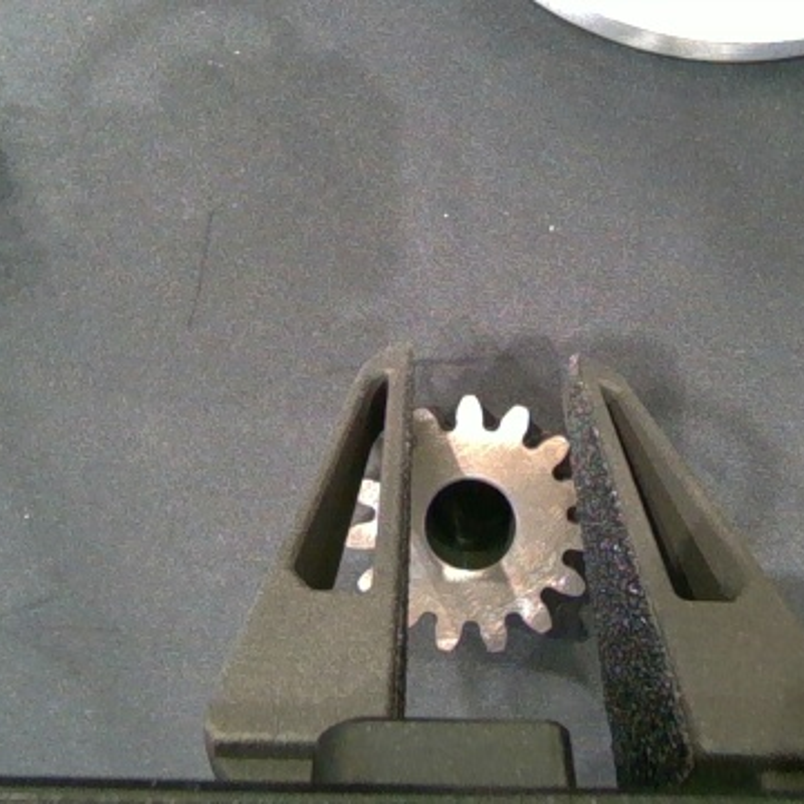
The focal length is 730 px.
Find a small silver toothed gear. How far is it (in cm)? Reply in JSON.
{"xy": [490, 525], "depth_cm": 12.5}
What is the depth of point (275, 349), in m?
0.143
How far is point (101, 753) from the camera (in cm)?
14.7
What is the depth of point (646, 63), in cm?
13.9
